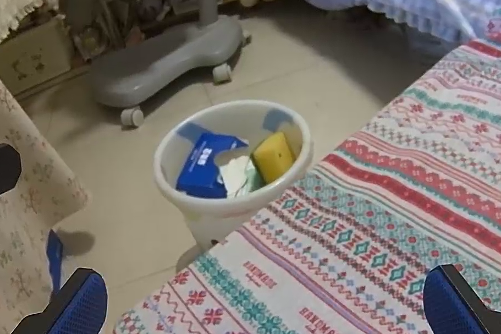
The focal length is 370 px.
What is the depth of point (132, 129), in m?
1.131
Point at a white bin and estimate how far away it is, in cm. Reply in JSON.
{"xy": [249, 121], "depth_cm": 52.2}
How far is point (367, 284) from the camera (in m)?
0.239
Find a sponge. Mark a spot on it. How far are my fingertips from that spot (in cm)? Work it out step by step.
Where the fingertips would meet: at (272, 249), depth ≈ 12.9 cm
Sponge: at (274, 158), depth ≈ 45.5 cm
Forward = object depth - fingertip depth = 45.5 - 12.9 = 32.6 cm
Right of the fingertips ≈ 0.4 cm
Down from the fingertips ≈ -2.2 cm
Total distance = √(forward² + right² + down²) = √(32.6² + 0.4² + (-2.2)²) = 32.7 cm
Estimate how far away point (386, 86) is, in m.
1.037
